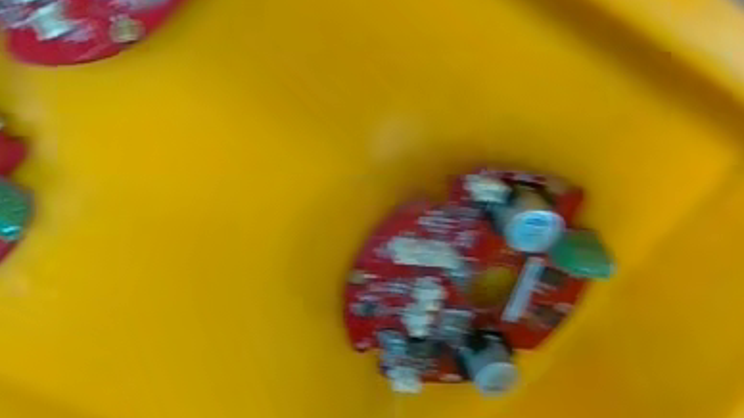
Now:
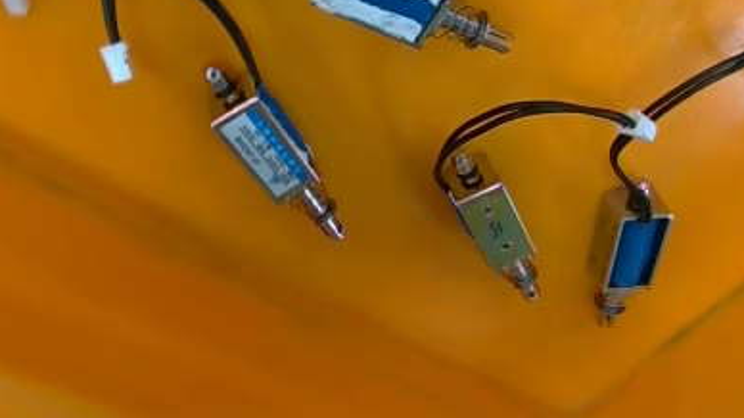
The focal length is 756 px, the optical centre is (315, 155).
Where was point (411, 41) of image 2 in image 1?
out of view
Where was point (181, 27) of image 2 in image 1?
out of view
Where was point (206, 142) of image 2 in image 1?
out of view
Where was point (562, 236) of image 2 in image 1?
out of view
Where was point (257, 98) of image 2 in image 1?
out of view
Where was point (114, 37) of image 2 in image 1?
out of view
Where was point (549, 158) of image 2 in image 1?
out of view
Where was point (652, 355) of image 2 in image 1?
out of view
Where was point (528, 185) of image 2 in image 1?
out of view
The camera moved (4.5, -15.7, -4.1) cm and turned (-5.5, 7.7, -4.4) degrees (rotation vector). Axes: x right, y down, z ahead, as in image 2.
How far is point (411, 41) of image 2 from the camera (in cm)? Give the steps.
Match in image 1: out of view, so can't triangulate
Estimated depth ≈ 17.2 cm
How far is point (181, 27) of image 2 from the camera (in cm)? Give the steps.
Match in image 1: out of view, so can't triangulate
Estimated depth ≈ 17.8 cm
